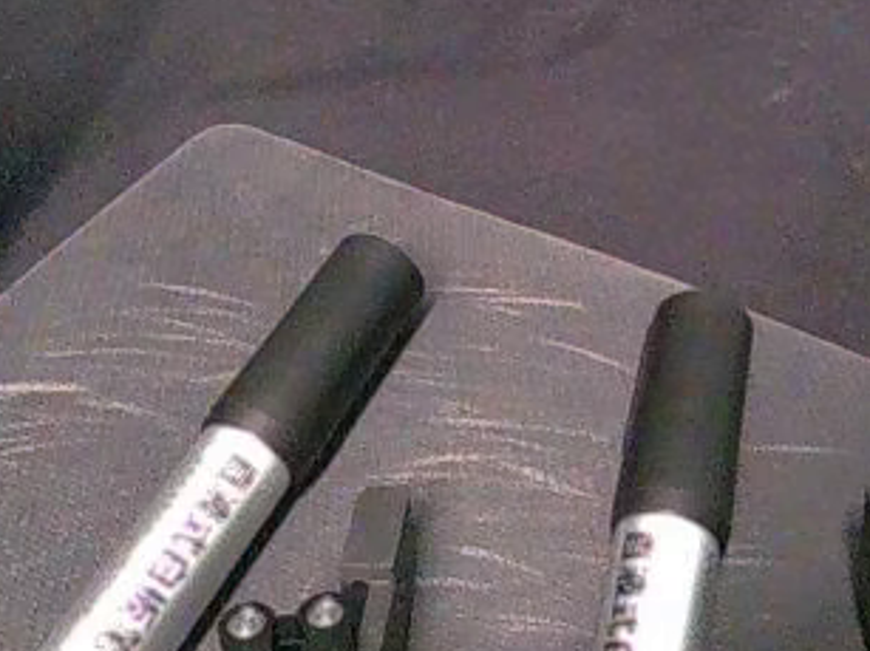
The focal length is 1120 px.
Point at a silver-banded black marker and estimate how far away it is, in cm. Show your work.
Location: (273, 425)
Endpoints: (131, 538), (213, 598)
Apparent size = sqrt((213 - 131)**2 + (598 - 538)**2) = 102 px
True size ~ 1.6 cm
Distance = focal length * true size / apparent size = 1120 * 1.6 / 102 = 17.6 cm
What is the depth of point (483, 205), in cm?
24.5
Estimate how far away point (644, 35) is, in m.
0.294
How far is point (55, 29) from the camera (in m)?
0.291
